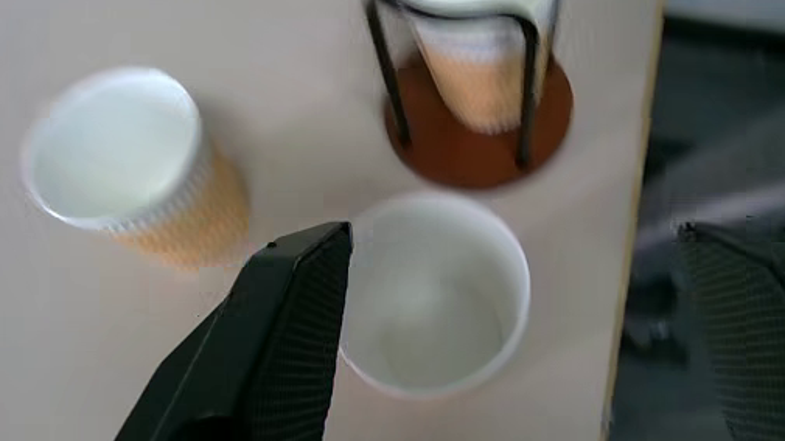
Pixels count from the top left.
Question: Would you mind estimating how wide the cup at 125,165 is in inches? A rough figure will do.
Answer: Approx. 4 inches.

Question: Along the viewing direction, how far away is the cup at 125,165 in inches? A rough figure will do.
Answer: Approx. 11 inches.

